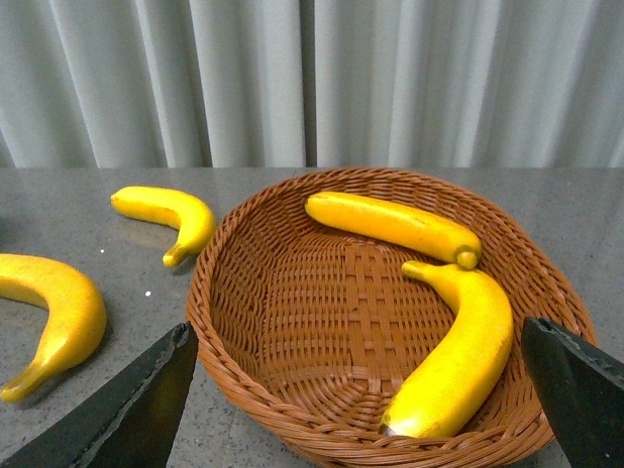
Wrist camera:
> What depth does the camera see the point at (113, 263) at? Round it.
~41cm
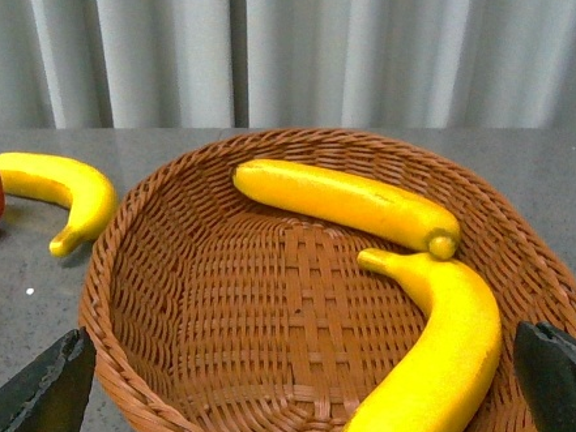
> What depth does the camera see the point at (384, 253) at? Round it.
~36cm
